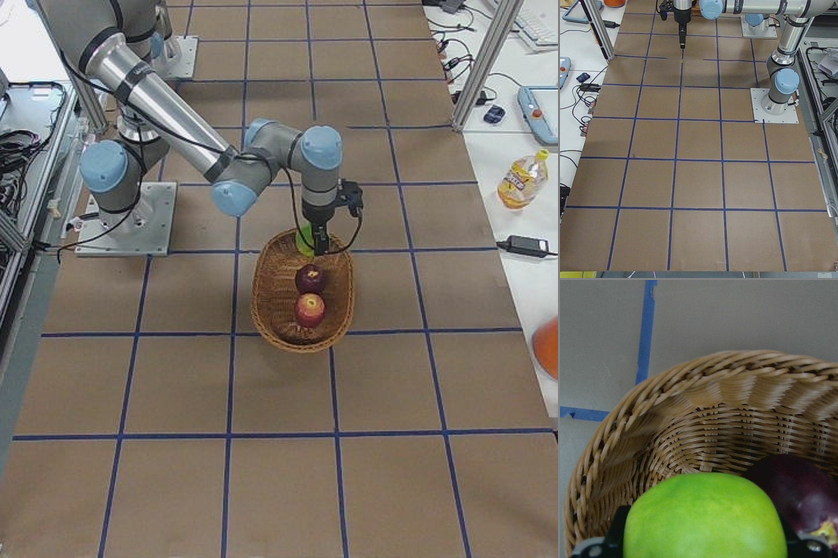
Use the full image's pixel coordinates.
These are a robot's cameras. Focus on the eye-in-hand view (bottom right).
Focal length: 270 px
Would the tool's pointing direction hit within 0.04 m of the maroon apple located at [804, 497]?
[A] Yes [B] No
B

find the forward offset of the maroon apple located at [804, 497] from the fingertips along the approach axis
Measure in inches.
0.5 in

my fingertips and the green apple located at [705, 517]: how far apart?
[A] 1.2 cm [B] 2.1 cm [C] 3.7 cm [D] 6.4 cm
C

